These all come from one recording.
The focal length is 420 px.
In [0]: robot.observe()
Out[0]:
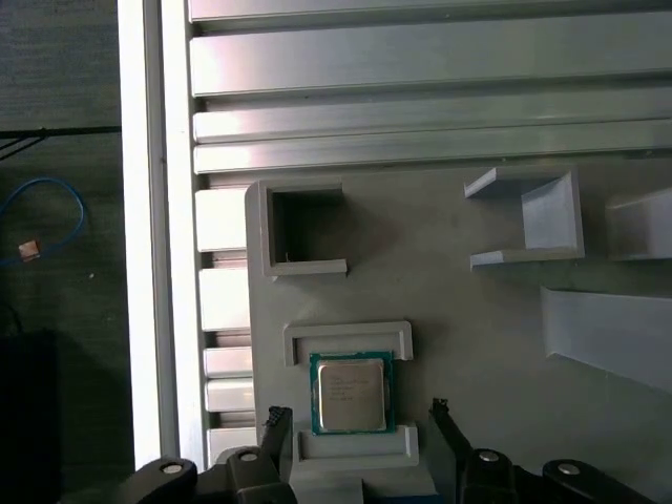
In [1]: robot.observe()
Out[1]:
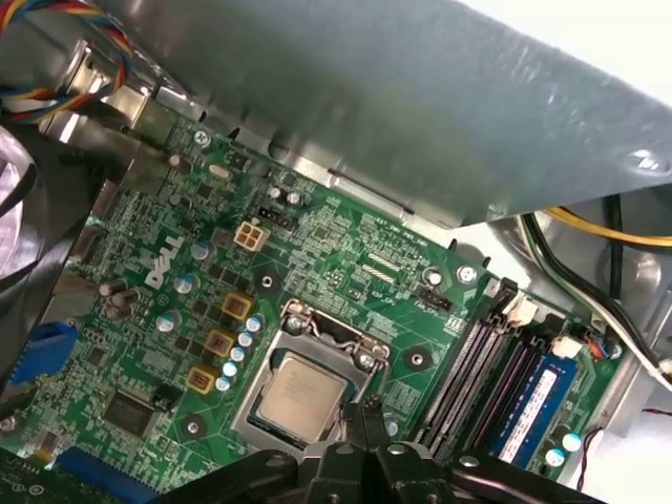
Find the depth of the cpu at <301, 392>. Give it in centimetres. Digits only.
18

